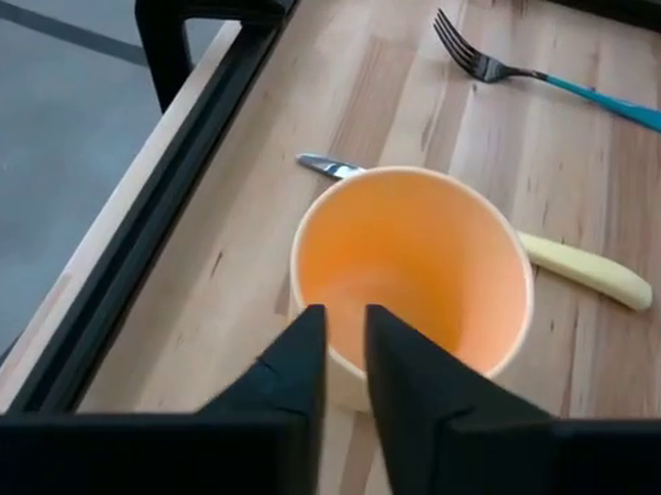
Which one is more in the foreground, the orange cup near (419, 261) or the black frame rail near (164, 179)? orange cup
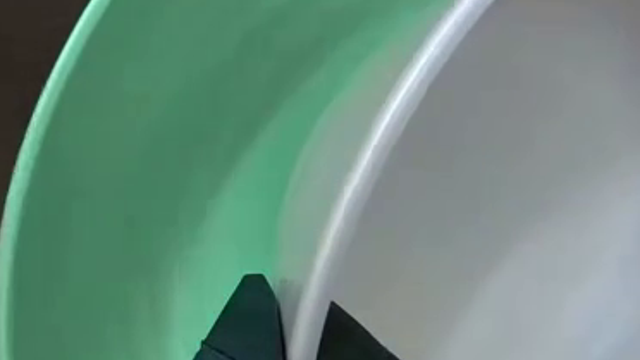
Which one is more in the foreground, point (449, 176) or the green plate near (148, 155)? green plate near (148, 155)
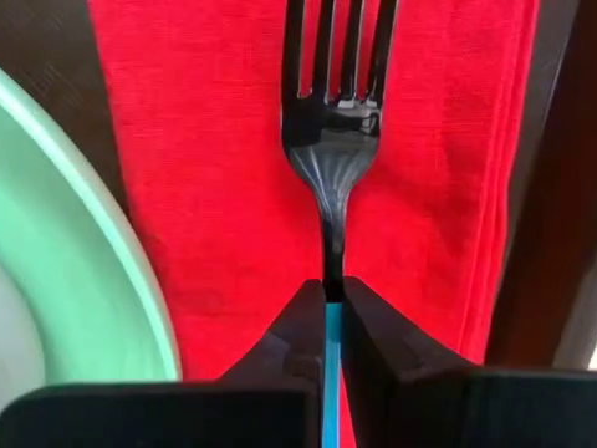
Which one is more in the foreground, the red napkin near (207, 187) or the fork near (335, 112)? fork
